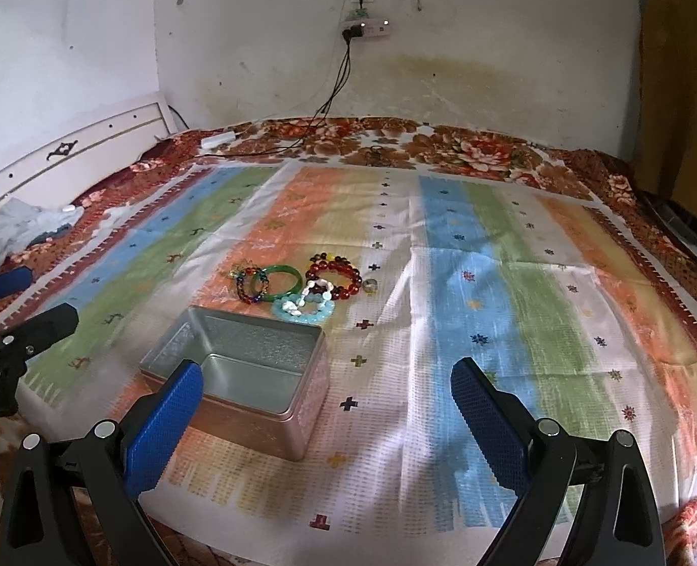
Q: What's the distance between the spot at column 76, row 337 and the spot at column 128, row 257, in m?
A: 0.210 m
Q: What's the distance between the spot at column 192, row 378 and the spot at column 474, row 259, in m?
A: 0.440 m
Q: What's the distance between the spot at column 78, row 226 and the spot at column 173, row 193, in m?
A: 0.289 m
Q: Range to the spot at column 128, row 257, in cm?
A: 46.5 cm
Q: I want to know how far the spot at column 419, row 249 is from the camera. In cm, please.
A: 47.4 cm
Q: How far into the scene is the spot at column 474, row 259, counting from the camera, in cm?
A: 45.3 cm
